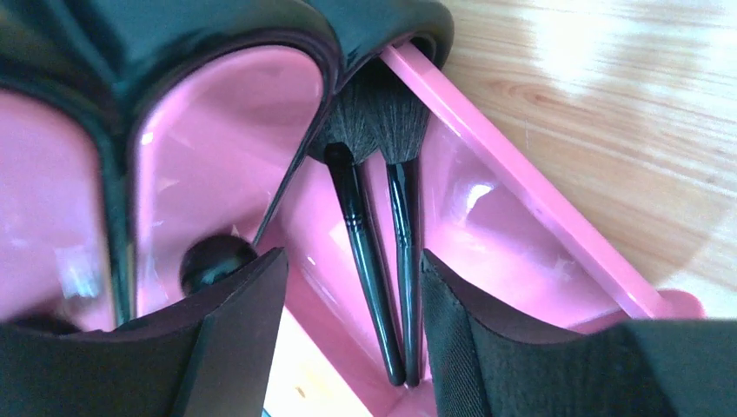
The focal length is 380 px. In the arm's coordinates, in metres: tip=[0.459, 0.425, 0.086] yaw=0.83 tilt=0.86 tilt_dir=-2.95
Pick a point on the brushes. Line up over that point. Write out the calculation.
Brushes: at (361, 234)
Spot straight below the gripper: (405, 226)
Gap right in the image ≈ -0.024 m
Gap up in the image ≈ -0.011 m
Image right, in the arm's axes = (cos(yaw), sin(yaw)) = (cos(0.83), sin(0.83)) = (0.675, 0.738)
Image up, in the arm's axes = (-sin(yaw), cos(yaw)) = (-0.738, 0.675)
Move = gap right × image right + gap up × image up = -0.024 × (0.675, 0.738) + (-0.011) × (-0.738, 0.675) = (-0.008, -0.025) m
New position = tip + move = (0.459, 0.425) + (-0.008, -0.025) = (0.451, 0.400) m
Length of the move = √((-0.008)² + (-0.025)²) = 0.026 m
Lined up to begin with (within 0.02 m)? 0.026 ≥ 0.02, so no
